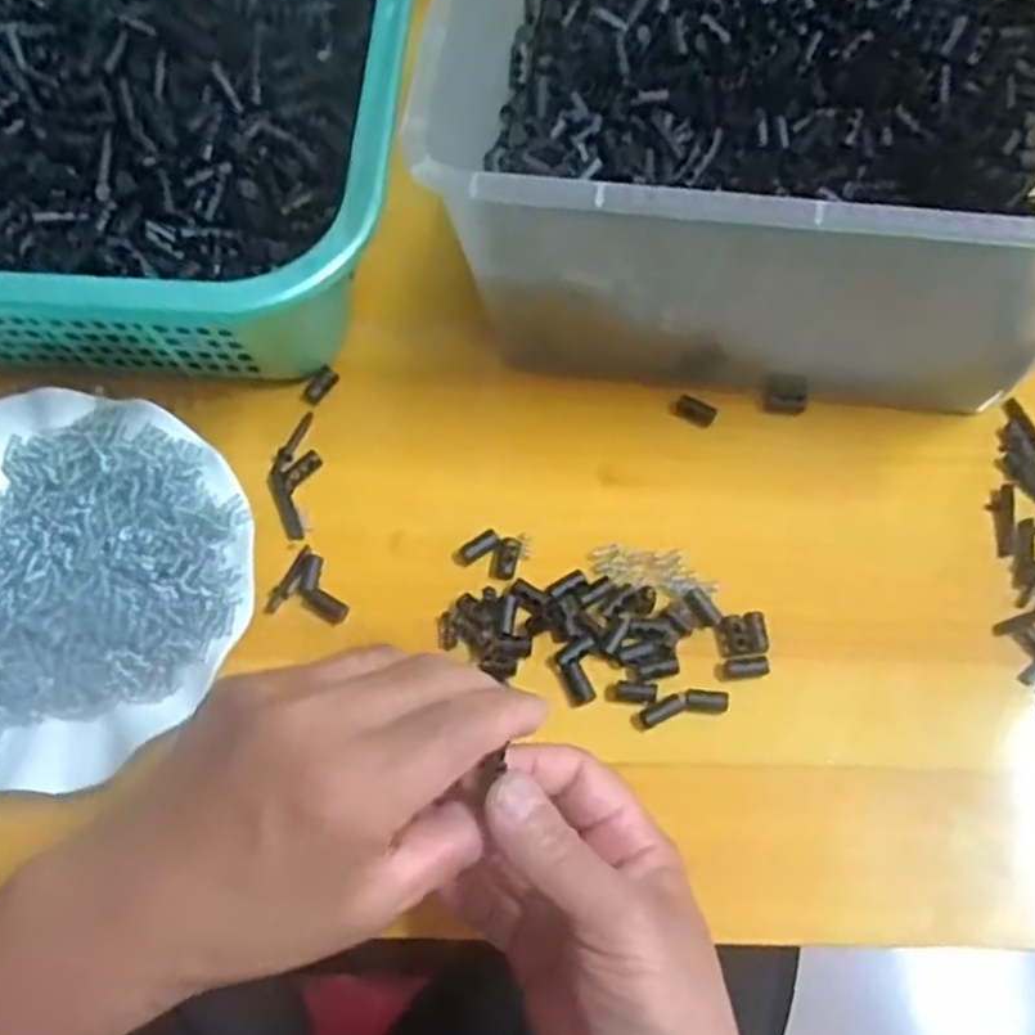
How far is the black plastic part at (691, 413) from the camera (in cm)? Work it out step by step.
Edges: (673, 401), (714, 420)
Actual span ≈ 2.2 cm
Apparent span = √((714 − 673)² + (420 − 401)²) = 45 px
Focal length ≈ 950 px
Depth = focal length × actual span ÷ apparent span = 950 × 2.2 ÷ 45 = 46.4 cm
